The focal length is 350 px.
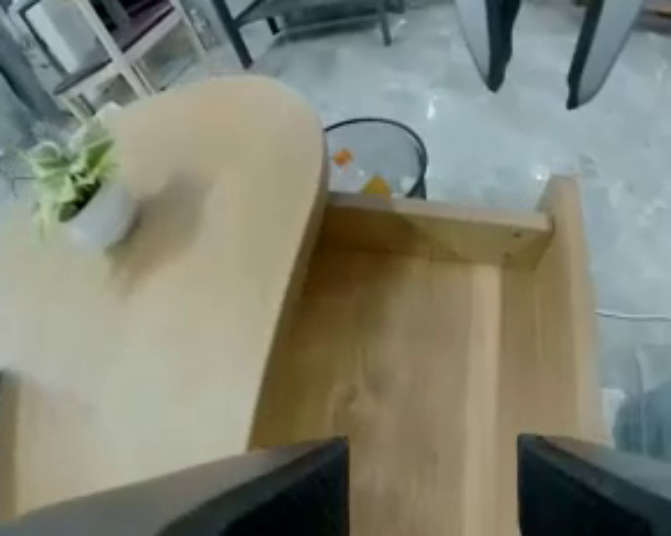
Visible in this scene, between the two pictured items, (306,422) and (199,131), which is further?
(199,131)

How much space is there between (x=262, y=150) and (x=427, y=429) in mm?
250

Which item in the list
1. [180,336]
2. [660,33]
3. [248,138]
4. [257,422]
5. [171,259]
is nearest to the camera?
[257,422]

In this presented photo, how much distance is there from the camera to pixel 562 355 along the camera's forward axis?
195 millimetres

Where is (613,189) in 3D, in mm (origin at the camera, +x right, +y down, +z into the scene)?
(618, -186, 622)

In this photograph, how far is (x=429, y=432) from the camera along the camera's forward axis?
24.2cm

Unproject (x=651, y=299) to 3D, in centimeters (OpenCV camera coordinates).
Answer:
(58.3, 6.0, 48.5)

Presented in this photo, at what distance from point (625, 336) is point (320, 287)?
1.815ft

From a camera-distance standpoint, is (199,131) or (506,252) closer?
(506,252)

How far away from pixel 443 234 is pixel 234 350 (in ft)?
0.581

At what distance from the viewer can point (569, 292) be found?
0.194m

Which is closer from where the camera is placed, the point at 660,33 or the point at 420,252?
the point at 420,252

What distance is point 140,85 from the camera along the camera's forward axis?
37.08 inches

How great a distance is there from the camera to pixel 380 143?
22.72 inches

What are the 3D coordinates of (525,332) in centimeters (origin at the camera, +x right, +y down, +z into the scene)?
(15.3, 5.4, 25.5)

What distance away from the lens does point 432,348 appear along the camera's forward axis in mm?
270

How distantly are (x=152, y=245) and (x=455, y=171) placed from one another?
716 millimetres

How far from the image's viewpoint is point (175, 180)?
0.962ft

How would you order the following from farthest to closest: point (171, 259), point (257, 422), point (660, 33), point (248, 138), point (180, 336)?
point (660, 33), point (248, 138), point (171, 259), point (180, 336), point (257, 422)

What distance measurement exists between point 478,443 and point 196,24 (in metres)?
2.316

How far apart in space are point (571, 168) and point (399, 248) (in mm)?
666

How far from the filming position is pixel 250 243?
0.226 meters

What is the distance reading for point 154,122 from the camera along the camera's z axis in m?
0.374
